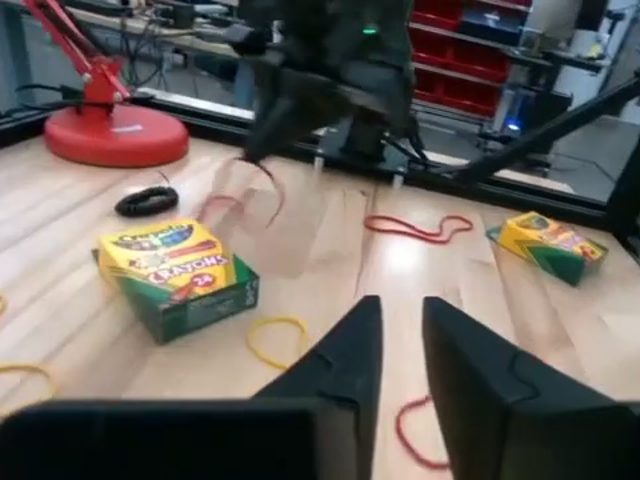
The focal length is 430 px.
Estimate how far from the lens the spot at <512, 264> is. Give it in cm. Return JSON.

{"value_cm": 43}

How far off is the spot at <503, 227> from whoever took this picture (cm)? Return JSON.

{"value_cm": 46}

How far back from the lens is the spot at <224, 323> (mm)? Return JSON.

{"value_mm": 301}

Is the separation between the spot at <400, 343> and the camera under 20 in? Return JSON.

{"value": true}

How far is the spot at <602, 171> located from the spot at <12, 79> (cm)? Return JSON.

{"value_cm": 398}

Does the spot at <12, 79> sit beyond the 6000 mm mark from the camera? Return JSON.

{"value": false}

